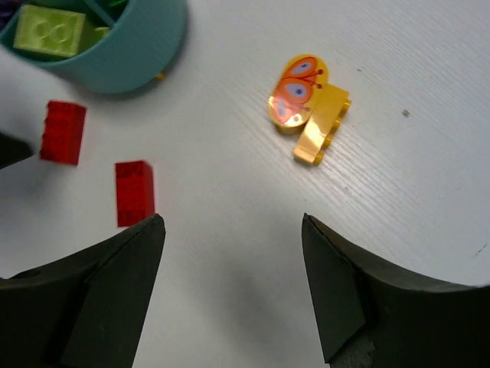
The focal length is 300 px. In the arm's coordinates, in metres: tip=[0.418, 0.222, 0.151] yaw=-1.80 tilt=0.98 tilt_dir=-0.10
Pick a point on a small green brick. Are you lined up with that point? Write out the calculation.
Small green brick: pixel (51, 34)
Spot straight below the gripper: (265, 218)
Error right in the picture ≈ -0.148 m
Error up in the picture ≈ 0.135 m
Picture right, in the arm's axes = (cos(yaw), sin(yaw)) = (cos(-1.80), sin(-1.80)) = (-0.227, -0.974)
Picture up, in the arm's axes = (-sin(yaw), cos(yaw)) = (0.974, -0.227)
Move = error right × picture right + error up × picture up = -0.148 × (-0.227, -0.974) + 0.135 × (0.974, -0.227) = (0.165, 0.114) m
Goal = tip + move = (0.418, 0.222) + (0.165, 0.114) = (0.583, 0.336) m
Length of the move = √(0.165² + 0.114²) = 0.201 m
Lined up (within 0.02 m)? 0.201 ≥ 0.02, so no
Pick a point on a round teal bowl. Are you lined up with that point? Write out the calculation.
Round teal bowl: pixel (142, 42)
Spot straight below the gripper: (265, 218)
Error right in the picture ≈ -0.090 m
Error up in the picture ≈ 0.138 m
Picture right, in the arm's axes = (cos(yaw), sin(yaw)) = (cos(-1.80), sin(-1.80)) = (-0.227, -0.974)
Picture up, in the arm's axes = (-sin(yaw), cos(yaw)) = (0.974, -0.227)
Move = error right × picture right + error up × picture up = -0.090 × (-0.227, -0.974) + 0.138 × (0.974, -0.227) = (0.155, 0.056) m
Goal = tip + move = (0.418, 0.222) + (0.155, 0.056) = (0.573, 0.278) m
Length of the move = √(0.155² + 0.056²) = 0.165 m
Lined up (within 0.02 m)? 0.165 ≥ 0.02, so no
